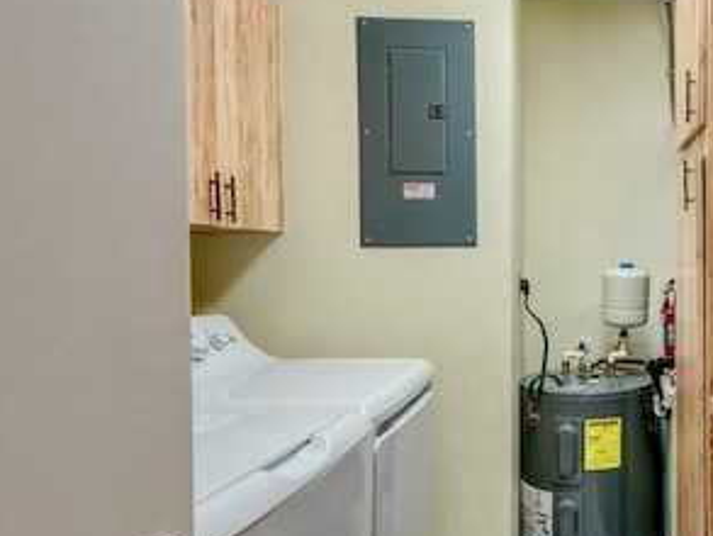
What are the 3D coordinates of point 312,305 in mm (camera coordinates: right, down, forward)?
(-134, 145, 2358)

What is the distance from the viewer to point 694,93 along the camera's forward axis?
5.38 feet

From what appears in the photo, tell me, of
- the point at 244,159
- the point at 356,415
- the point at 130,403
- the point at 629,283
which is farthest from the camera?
the point at 629,283

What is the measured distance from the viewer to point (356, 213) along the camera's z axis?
235 cm

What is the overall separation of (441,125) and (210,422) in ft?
4.59

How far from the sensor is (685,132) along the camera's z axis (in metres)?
1.79

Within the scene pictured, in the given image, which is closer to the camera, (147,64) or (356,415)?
(147,64)

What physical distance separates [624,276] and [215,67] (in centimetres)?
176

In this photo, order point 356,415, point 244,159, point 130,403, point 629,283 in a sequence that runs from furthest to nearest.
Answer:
point 629,283 → point 244,159 → point 356,415 → point 130,403

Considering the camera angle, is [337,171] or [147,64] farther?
[337,171]

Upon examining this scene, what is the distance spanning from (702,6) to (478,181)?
3.06ft

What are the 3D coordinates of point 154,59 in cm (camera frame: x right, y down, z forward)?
(-21, -22, 74)

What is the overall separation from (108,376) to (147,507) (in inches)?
6.0

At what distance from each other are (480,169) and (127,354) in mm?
1804

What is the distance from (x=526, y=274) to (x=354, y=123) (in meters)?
1.07

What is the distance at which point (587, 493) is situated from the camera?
7.45 feet

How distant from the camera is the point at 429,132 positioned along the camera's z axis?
91.0 inches

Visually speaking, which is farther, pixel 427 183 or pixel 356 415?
pixel 427 183

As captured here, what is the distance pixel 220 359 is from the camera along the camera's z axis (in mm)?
1999

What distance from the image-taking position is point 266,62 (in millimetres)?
2298

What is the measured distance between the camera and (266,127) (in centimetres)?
228

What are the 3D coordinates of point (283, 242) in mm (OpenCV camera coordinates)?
(-237, -84, 2381)

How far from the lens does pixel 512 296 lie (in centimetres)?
235
